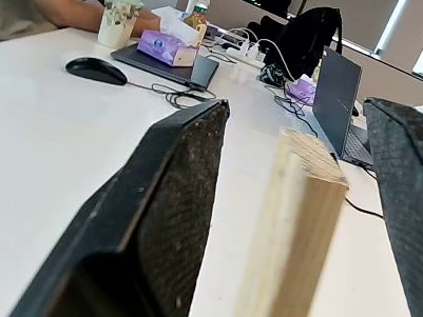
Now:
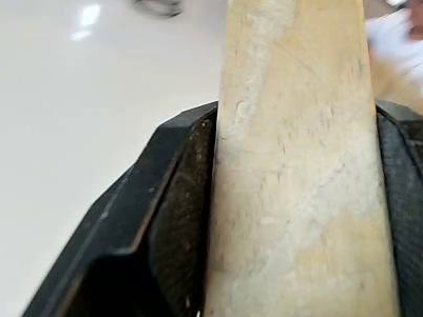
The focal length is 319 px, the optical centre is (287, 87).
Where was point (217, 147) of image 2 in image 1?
moved
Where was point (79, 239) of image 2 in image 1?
on the gripper
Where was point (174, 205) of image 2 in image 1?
on the gripper
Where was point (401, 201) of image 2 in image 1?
on the gripper
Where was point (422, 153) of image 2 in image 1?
on the gripper
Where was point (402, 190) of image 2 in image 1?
on the gripper
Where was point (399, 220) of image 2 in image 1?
on the gripper
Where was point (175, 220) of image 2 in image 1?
on the gripper
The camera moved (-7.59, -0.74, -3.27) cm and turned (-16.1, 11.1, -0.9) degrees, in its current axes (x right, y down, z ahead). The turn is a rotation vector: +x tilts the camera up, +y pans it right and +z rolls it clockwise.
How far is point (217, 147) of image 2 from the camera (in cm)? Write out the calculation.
In image 1: it moved, so can't triangulate
Depth by eye ≈ 8.1 cm
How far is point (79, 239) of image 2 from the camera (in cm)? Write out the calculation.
In image 1: it moves with the camera, so can't triangulate
Depth by eye ≈ 5.2 cm
